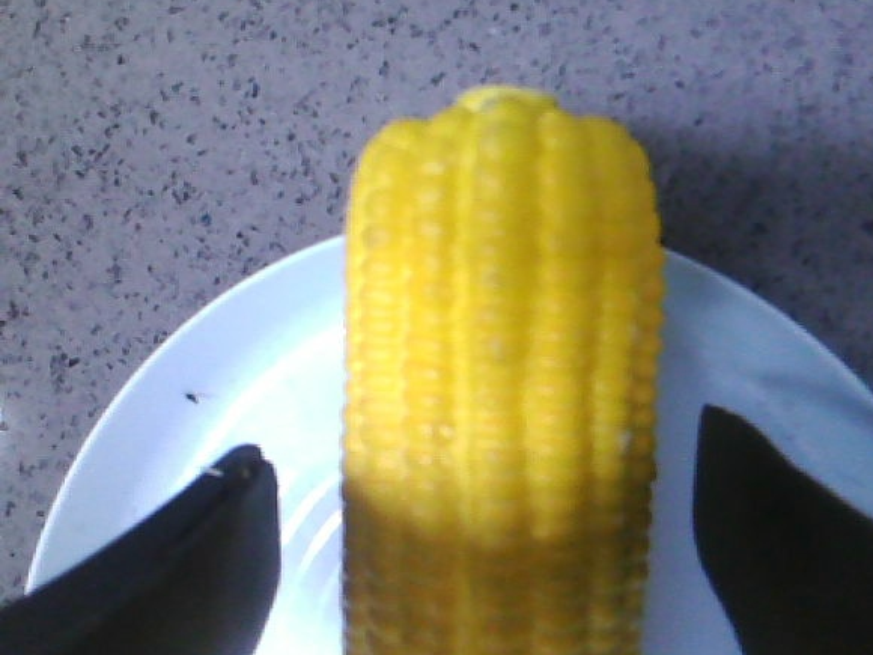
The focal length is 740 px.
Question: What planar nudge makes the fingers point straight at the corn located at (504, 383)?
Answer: 0.001 meters right / 0.025 meters up

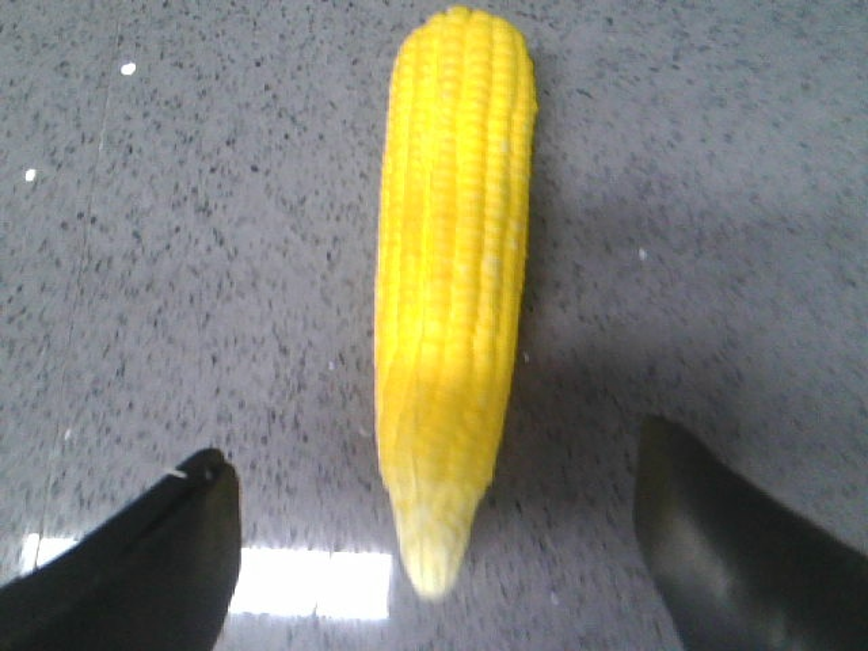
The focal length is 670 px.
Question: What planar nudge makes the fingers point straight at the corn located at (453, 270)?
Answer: 0.004 meters right / 0.010 meters up

